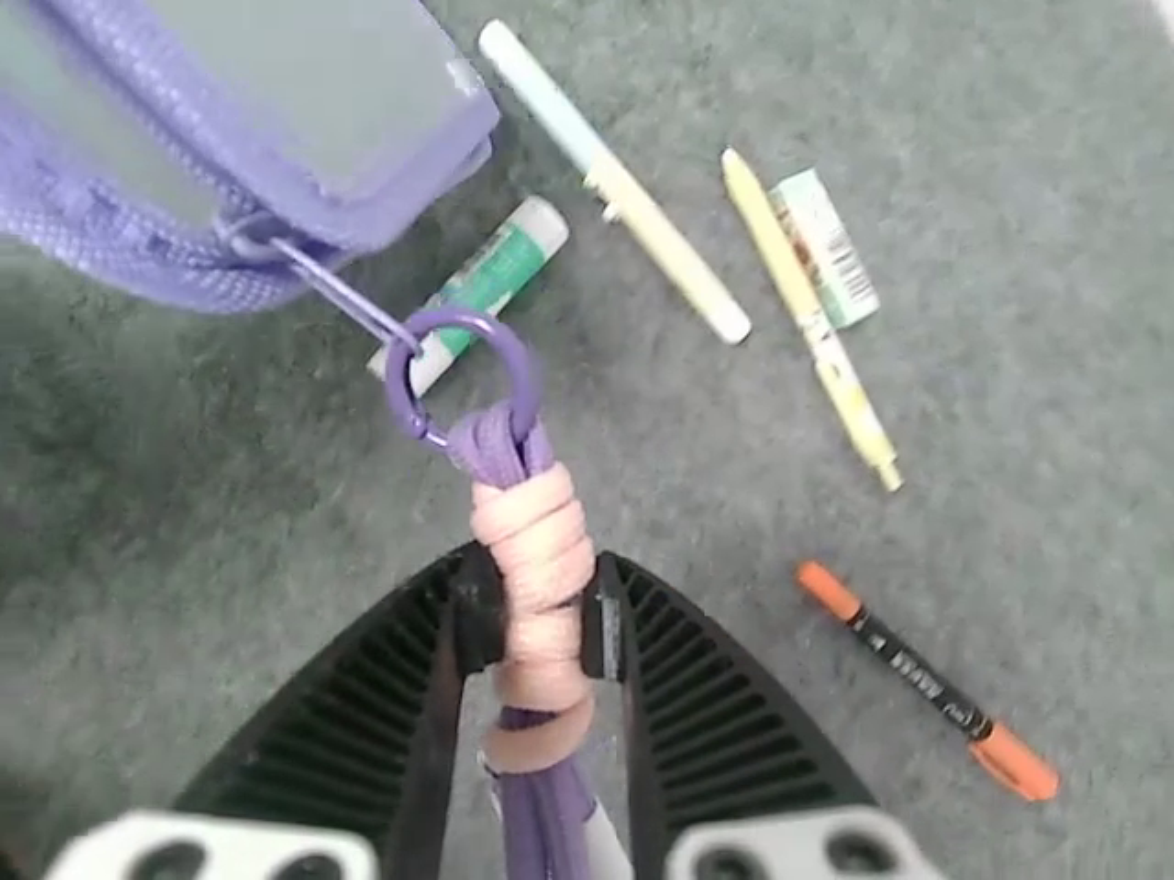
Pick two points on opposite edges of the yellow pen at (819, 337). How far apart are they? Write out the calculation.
Real size ≈ 14.5 cm
Endpoints: (727, 151), (894, 490)
Apparent size = √((894 − 727)² + (490 − 151)²) = 378 px
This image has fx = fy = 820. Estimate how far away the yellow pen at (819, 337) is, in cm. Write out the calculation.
Distance = focal length × real size ÷ apparent size = 820 × 14.5 ÷ 378 = 31.5 cm
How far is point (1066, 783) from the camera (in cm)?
34.0
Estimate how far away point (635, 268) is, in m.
0.306
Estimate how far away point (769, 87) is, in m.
0.326
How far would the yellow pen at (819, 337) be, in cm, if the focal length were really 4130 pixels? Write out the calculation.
Distance = focal length × real size ÷ apparent size = 4130 × 14.5 ÷ 378 = 158.4 cm
